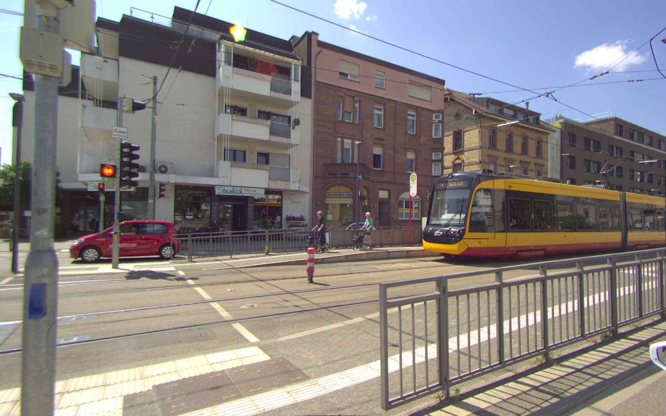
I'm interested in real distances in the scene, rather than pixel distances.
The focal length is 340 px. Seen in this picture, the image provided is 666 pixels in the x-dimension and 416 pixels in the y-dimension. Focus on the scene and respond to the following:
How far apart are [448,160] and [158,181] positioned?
103ft

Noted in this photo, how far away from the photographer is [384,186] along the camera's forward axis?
1148 inches

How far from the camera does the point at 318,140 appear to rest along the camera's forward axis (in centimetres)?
2583

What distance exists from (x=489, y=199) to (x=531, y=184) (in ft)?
9.03

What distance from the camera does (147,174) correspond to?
1724cm

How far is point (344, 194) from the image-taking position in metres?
26.1

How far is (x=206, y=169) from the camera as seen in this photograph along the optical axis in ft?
70.8

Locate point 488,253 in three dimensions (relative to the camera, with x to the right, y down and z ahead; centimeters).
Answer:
(580, 155, 1296)

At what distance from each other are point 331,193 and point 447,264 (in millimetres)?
15416

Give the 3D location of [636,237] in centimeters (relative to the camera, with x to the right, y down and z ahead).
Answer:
(1760, 152, 1999)

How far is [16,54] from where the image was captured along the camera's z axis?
1895 mm

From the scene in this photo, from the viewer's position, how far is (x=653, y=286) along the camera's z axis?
484 centimetres

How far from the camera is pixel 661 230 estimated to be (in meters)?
22.1

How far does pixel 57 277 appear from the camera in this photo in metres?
8.10

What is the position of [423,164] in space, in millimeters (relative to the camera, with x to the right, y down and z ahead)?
(8045, -4056, 31454)

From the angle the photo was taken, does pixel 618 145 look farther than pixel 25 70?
Yes

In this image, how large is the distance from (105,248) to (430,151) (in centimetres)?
2709

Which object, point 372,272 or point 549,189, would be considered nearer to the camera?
point 372,272

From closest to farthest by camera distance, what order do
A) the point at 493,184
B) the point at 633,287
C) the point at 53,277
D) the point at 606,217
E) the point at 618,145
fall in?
1. the point at 633,287
2. the point at 53,277
3. the point at 493,184
4. the point at 606,217
5. the point at 618,145

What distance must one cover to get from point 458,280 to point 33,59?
863cm

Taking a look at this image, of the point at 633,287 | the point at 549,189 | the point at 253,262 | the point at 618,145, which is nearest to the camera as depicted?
the point at 633,287

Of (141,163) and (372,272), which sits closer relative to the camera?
(372,272)

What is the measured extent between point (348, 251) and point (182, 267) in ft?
18.8
